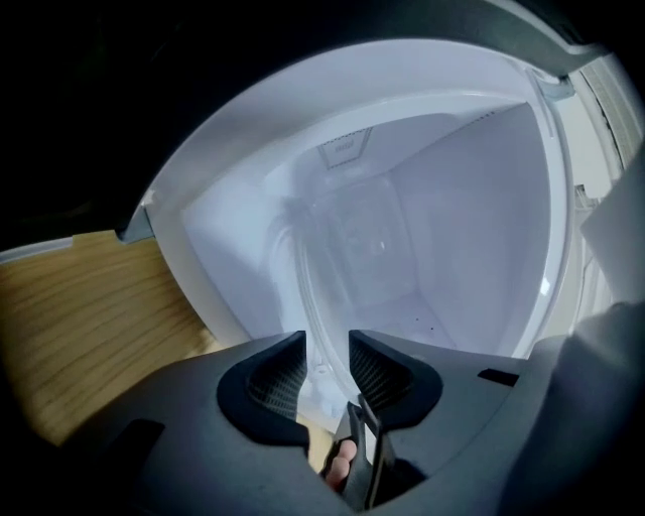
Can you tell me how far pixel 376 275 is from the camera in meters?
0.317

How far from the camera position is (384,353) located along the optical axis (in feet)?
0.201

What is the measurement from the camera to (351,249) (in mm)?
305

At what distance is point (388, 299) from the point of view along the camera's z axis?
32.8cm

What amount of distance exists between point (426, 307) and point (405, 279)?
77mm

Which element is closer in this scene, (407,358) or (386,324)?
(407,358)

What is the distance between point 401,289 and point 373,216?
17.8 cm

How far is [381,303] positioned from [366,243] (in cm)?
14.5

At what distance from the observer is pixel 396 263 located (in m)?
0.309

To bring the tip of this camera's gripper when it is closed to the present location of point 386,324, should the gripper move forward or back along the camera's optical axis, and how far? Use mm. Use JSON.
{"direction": "forward", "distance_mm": 179}

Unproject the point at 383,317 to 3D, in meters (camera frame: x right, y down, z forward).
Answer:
(0.123, 0.136, 0.302)

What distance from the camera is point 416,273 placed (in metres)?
0.307

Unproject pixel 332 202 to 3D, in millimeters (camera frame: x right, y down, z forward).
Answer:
(11, -101, 280)

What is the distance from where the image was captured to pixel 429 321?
255 mm

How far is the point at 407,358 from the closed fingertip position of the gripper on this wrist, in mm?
63

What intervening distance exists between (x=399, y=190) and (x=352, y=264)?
174 mm

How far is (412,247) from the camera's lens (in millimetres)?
294

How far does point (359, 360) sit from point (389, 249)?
0.848 ft

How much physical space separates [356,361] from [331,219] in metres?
0.244

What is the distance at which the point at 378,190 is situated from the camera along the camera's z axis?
275 millimetres

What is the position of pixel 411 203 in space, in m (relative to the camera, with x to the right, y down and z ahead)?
(0.155, -0.094, 0.247)
